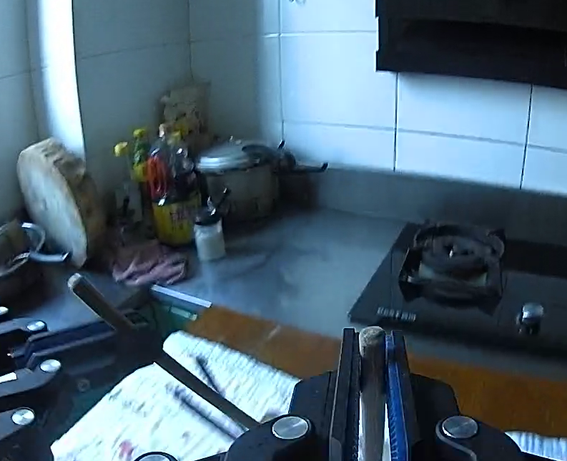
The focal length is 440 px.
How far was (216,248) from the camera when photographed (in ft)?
3.251

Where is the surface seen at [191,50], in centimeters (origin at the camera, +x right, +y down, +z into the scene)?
(-30.5, -55.3, 128.0)

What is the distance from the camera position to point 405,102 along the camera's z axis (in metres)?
1.025

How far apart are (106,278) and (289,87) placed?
68.1cm

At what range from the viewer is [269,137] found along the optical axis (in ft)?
4.142

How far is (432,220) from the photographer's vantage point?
1.076 meters

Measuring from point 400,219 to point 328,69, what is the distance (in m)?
0.436

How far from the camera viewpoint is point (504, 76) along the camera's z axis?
826 mm

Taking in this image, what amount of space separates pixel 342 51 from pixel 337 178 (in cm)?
33.7

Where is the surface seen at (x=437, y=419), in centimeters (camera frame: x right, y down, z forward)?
(3.1, 4.0, 8.1)

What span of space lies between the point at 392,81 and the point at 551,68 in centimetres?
39.0

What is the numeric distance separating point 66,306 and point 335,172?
751 mm

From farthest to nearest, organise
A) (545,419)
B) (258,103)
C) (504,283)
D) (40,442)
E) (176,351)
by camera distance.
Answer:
(258,103) → (504,283) → (176,351) → (545,419) → (40,442)

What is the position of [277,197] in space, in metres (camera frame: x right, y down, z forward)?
(-0.016, -0.090, 1.198)

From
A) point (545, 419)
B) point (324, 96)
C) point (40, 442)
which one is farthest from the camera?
point (324, 96)

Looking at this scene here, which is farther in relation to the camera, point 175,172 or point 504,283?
point 175,172

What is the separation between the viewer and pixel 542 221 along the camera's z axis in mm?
930

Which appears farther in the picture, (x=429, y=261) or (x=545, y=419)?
(x=429, y=261)

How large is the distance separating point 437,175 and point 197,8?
2.847ft

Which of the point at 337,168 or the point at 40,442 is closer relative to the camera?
the point at 40,442

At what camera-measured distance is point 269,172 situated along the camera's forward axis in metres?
1.121

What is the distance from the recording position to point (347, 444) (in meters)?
0.076

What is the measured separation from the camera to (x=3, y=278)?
2.708 ft
